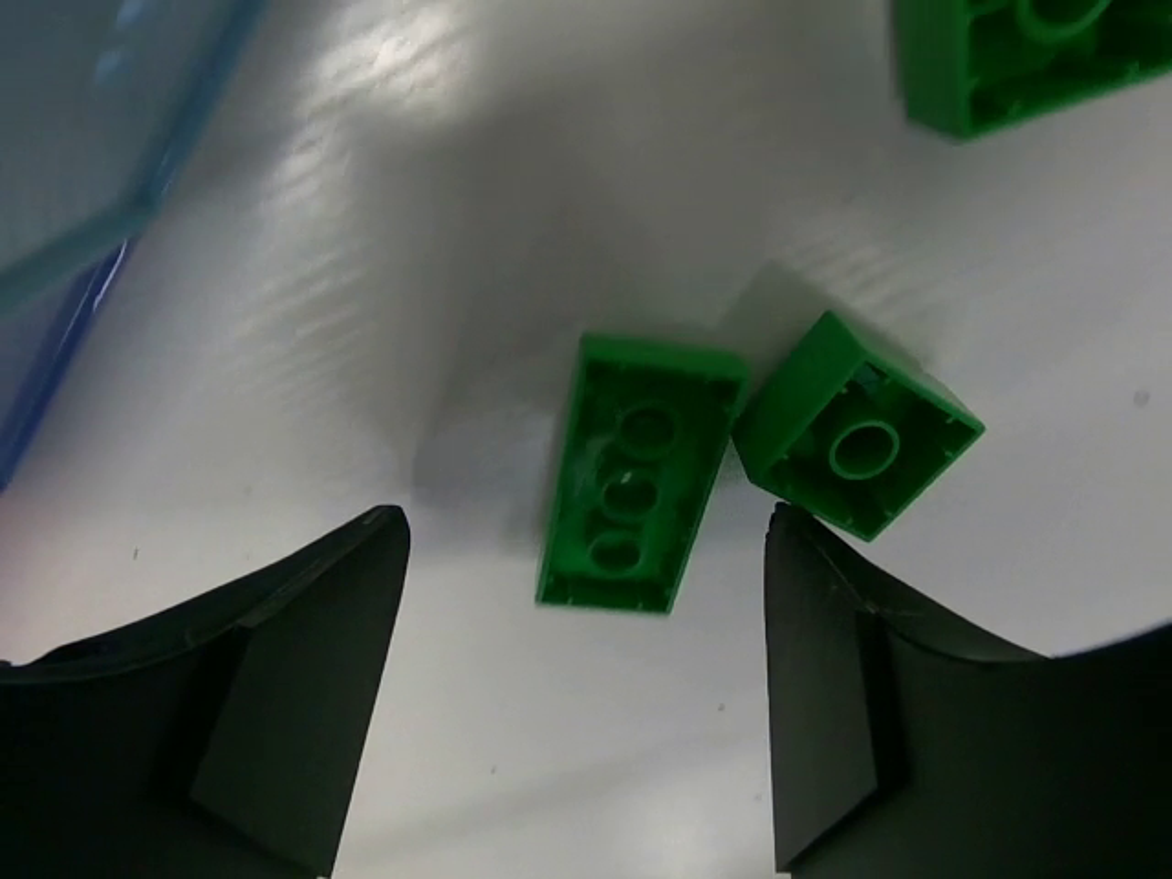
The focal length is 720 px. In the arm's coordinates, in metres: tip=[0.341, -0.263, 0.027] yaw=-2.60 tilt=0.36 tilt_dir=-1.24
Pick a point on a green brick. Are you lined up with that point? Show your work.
Green brick: at (848, 431)
Where the gripper would land: (556, 513)
Offset right in the picture ~ 0.053 m
Offset up in the picture ~ 0.026 m
Picture right, in the arm's axes = (cos(yaw), sin(yaw)) = (cos(-2.60), sin(-2.60)) = (-0.857, -0.516)
Picture up, in the arm's axes = (-sin(yaw), cos(yaw)) = (0.516, -0.857)
Move = offset right * picture right + offset up * picture up = 0.053 * (-0.857, -0.516) + 0.026 * (0.516, -0.857) = (-0.032, -0.050) m
Goal = tip + move = (0.341, -0.263) + (-0.032, -0.050) = (0.309, -0.313) m
Distance to move = sqrt((-0.032)**2 + (-0.050)**2) = 0.059 m
Lined up (within 0.02 m)? 0.059 >= 0.02, so no
